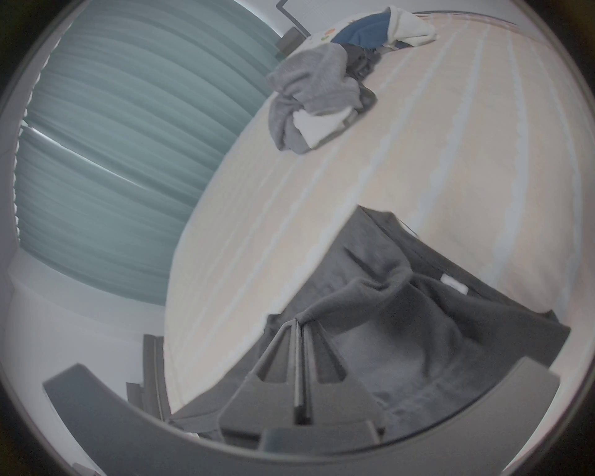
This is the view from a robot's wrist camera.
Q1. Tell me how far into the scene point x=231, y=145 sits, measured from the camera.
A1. about 1182 mm

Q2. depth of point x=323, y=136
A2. about 227 mm

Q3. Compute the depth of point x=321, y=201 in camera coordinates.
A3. about 208 mm

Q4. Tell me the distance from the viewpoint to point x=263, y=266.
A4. about 243 mm

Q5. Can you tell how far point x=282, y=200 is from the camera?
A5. about 271 mm

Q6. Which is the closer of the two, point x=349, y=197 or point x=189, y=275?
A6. point x=349, y=197

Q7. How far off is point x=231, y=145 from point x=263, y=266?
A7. about 1352 mm

